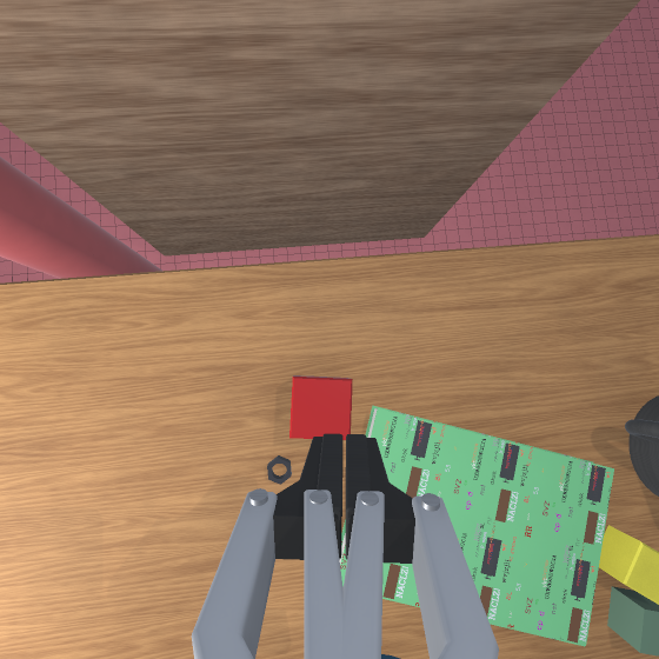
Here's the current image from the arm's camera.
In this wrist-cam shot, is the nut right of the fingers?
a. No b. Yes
a

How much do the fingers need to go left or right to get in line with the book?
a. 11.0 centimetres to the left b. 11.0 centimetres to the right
b

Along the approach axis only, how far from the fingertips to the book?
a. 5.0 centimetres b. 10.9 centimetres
b

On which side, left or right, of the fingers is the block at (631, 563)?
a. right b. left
a

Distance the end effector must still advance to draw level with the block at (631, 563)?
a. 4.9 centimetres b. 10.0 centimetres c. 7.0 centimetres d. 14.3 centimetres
b

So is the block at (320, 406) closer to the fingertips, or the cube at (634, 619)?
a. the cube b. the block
b

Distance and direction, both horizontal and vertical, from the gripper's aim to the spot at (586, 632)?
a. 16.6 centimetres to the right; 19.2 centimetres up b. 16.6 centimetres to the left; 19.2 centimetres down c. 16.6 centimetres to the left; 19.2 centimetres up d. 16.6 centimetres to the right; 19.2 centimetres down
d

